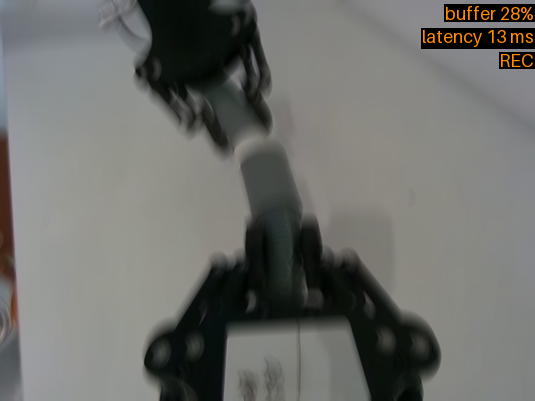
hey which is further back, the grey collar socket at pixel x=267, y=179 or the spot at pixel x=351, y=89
The spot at pixel x=351, y=89
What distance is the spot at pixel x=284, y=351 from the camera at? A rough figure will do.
About 4 inches
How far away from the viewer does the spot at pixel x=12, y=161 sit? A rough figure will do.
About 14 inches
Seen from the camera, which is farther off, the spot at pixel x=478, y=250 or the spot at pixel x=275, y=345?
The spot at pixel x=478, y=250
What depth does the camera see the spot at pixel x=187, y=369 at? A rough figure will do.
About 4 inches
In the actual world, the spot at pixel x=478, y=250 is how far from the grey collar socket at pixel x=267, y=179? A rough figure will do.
About 7 inches
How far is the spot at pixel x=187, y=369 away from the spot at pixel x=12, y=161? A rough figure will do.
About 15 inches
